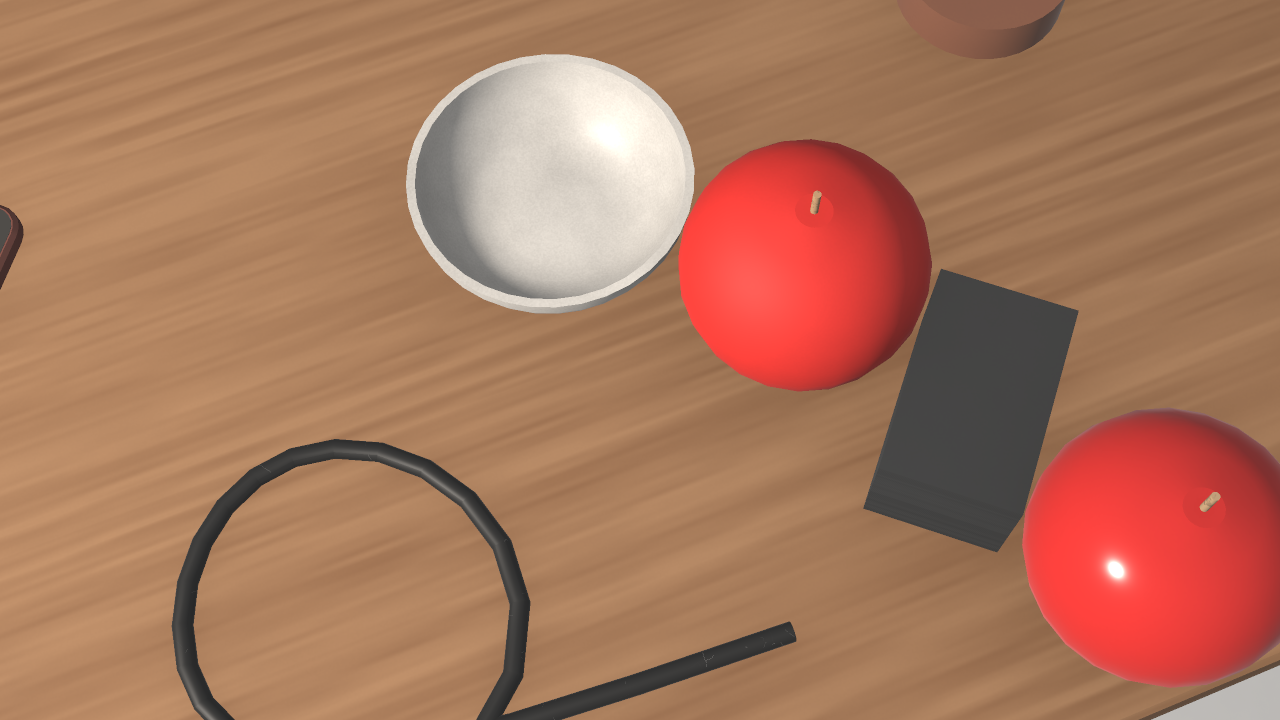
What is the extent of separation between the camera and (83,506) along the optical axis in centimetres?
53.6

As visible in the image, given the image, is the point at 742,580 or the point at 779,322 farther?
the point at 742,580

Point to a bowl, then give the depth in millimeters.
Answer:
[550, 183], 577 millimeters

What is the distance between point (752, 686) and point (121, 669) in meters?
0.200

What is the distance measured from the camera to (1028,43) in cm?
59.8

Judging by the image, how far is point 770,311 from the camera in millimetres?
492

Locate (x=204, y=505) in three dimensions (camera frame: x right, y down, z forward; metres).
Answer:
(-0.144, 0.048, 0.535)

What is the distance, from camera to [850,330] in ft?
1.619

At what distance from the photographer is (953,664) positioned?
1.681ft

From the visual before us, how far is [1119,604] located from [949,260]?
15.5 centimetres

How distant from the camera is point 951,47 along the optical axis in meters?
0.598

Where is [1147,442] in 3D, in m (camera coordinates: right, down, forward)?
(0.146, 0.024, 0.466)

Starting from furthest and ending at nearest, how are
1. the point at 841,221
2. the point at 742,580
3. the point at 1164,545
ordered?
the point at 742,580, the point at 841,221, the point at 1164,545

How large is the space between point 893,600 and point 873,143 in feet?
0.555

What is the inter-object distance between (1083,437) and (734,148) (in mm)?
173

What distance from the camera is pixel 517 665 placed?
507 mm

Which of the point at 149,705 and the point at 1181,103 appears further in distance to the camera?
the point at 1181,103

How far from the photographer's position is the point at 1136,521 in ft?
1.488
